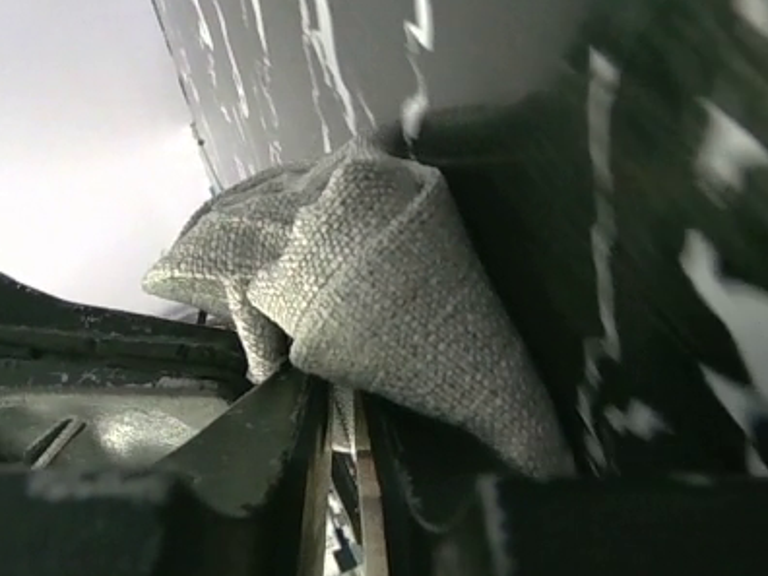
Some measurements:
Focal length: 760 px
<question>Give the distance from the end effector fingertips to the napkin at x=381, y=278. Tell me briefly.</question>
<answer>The napkin lies roughly 5.8 cm from the fingertips.</answer>
